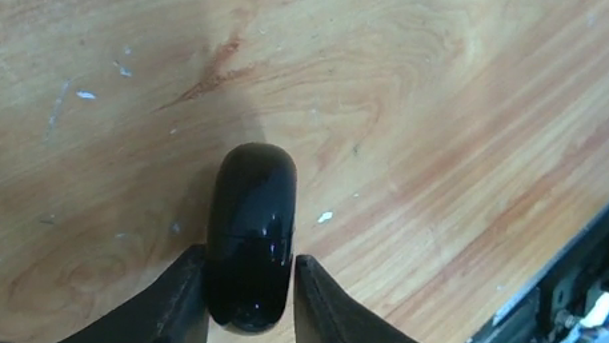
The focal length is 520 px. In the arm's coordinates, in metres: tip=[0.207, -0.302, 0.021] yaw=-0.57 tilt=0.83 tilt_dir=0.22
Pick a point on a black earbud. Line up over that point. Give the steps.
Black earbud: pixel (252, 211)
Going straight down, the gripper lands at: (220, 245)
Offset right in the image: about -0.014 m (as if seen from straight overhead; perspective puts the point's pixel right of the landing spot)
Offset up in the image: about 0.024 m
Image right, in the arm's axes = (cos(yaw), sin(yaw)) = (cos(-0.57), sin(-0.57)) = (0.842, -0.540)
Image up, in the arm's axes = (-sin(yaw), cos(yaw)) = (0.540, 0.842)
Move = offset right * image right + offset up * image up = -0.014 * (0.842, -0.540) + 0.024 * (0.540, 0.842) = (0.001, 0.028) m
Goal = tip + move = (0.207, -0.302) + (0.001, 0.028) = (0.208, -0.274) m
Distance to move = sqrt(0.001^2 + 0.028^2) = 0.028 m
Lined up before moving (within 0.02 m)? 0.028 >= 0.02, so no
